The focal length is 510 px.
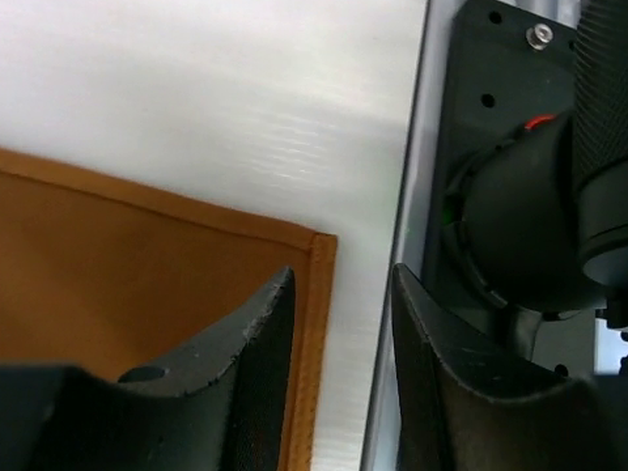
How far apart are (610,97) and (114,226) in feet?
0.48

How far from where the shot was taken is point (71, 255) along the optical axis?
16.6 cm

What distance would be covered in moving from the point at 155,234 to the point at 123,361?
41mm

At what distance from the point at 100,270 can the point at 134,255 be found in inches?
0.43

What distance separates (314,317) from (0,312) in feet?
0.32

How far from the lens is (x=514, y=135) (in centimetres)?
20.0

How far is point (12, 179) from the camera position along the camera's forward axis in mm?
166

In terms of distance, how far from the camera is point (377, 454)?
6.88 inches

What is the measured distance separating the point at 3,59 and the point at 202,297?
103 millimetres

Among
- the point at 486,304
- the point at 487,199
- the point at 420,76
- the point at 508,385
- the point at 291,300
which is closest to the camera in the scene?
the point at 508,385

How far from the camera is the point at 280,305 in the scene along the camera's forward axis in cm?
11.9

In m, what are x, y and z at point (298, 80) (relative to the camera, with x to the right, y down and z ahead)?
(-0.006, -0.059, 0.195)

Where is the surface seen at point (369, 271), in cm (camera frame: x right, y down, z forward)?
(2.0, 1.3, 18.7)

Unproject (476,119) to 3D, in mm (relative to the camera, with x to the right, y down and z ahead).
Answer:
(64, -46, 198)

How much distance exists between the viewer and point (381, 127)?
199 mm

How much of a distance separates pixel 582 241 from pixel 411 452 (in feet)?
0.17

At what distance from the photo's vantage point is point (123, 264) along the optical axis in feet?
0.55

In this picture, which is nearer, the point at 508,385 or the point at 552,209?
the point at 508,385

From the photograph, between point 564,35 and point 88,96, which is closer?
point 88,96

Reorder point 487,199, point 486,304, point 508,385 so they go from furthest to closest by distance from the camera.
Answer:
point 486,304 > point 487,199 > point 508,385

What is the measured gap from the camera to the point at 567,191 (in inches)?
5.10

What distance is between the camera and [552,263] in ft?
0.46

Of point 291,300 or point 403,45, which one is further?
point 403,45
